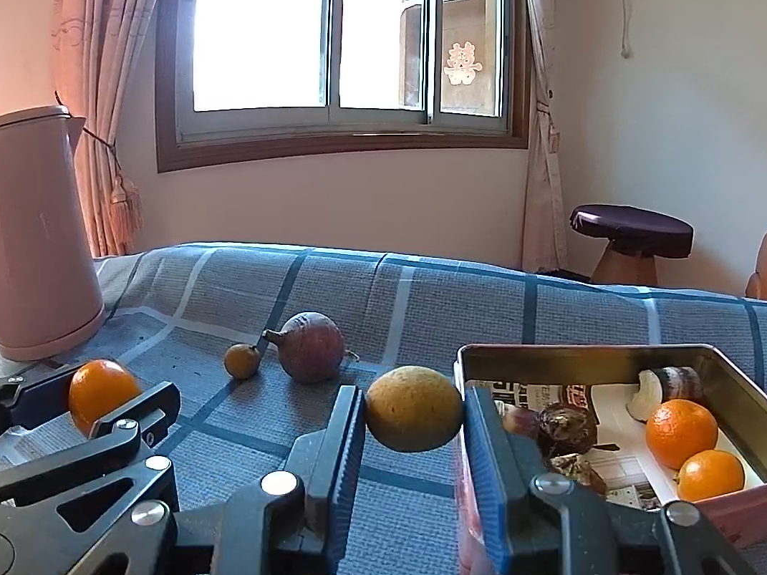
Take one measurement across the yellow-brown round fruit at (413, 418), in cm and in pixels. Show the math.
True size ~ 2.4 cm
Endpoints: (413, 366), (413, 452)
Size in the image = 452 - 366 = 86 px
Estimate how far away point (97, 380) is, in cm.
13.8
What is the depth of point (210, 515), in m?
0.07
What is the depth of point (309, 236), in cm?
142.7
